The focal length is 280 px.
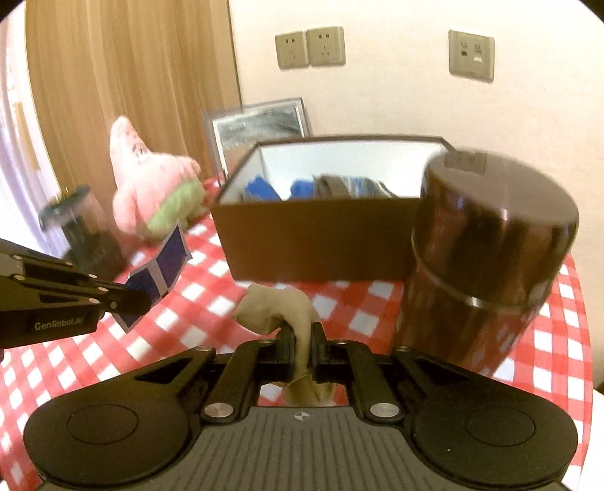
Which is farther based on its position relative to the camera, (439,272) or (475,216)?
(439,272)

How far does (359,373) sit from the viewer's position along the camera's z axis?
7.4 cm

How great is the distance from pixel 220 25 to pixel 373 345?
2.453 feet

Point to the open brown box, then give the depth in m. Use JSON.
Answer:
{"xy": [321, 242], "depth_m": 0.304}

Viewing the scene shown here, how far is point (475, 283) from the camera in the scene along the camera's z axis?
0.126 metres

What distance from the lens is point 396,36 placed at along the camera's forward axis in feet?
1.222

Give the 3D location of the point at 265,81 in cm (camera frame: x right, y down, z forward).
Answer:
(-8.5, -43.9, 58.1)

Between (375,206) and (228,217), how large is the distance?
154mm

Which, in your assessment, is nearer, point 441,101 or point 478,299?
point 478,299

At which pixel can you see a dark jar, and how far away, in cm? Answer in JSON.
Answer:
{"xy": [83, 234], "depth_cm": 34.4}

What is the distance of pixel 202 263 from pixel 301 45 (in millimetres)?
494

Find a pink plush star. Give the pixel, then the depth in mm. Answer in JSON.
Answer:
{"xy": [151, 189], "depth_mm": 398}

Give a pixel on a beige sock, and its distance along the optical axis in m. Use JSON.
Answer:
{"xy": [279, 308], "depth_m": 0.127}

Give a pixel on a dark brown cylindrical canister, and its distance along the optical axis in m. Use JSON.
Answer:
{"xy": [483, 257], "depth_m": 0.116}

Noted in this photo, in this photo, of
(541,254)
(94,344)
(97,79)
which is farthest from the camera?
(97,79)

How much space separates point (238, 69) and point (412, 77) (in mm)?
440

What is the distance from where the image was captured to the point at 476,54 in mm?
311

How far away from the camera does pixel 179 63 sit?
46.0cm

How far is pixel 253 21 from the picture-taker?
19.04 inches

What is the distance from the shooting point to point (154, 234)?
0.432 m

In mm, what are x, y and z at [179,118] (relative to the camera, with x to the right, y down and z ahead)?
(-267, -316, 524)

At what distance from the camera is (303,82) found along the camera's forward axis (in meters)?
0.536
